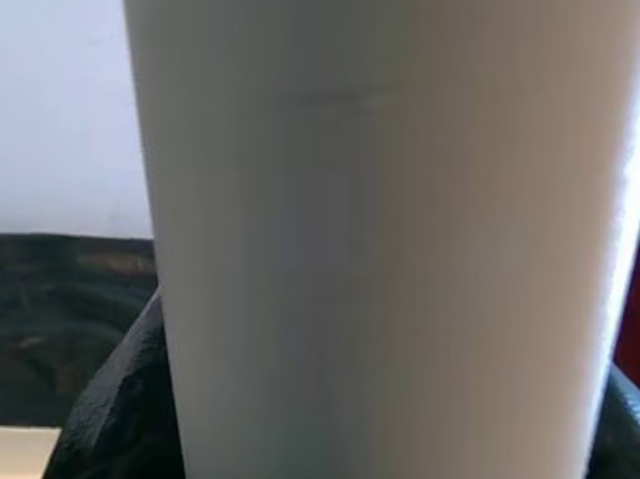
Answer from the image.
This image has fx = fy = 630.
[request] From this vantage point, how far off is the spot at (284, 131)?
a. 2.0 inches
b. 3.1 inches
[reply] a
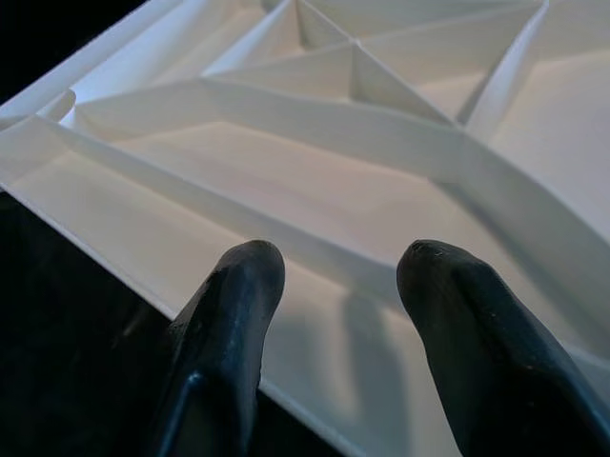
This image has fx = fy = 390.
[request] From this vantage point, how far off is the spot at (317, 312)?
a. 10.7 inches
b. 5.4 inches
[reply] b
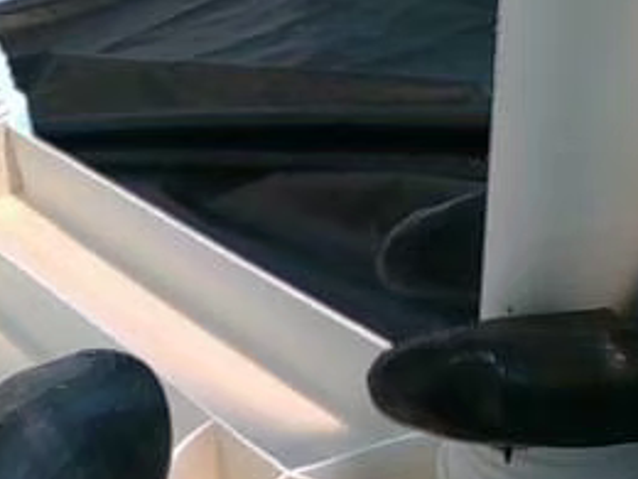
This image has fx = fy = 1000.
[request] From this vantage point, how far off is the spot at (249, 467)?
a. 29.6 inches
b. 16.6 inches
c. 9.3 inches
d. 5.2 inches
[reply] c
